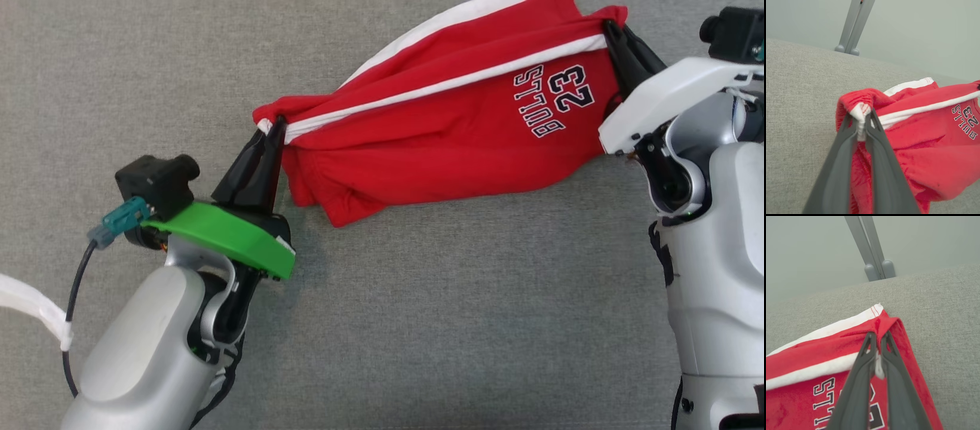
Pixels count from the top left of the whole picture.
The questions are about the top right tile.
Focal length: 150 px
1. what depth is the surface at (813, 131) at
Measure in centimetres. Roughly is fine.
approx. 15 cm
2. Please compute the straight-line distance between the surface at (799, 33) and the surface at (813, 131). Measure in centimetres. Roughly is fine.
approx. 50 cm
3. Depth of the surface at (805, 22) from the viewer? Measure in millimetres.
approx. 472 mm
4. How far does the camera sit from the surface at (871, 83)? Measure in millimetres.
approx. 252 mm
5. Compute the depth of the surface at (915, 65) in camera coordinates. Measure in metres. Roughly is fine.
approx. 0.80 m
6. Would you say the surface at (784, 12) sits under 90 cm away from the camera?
yep
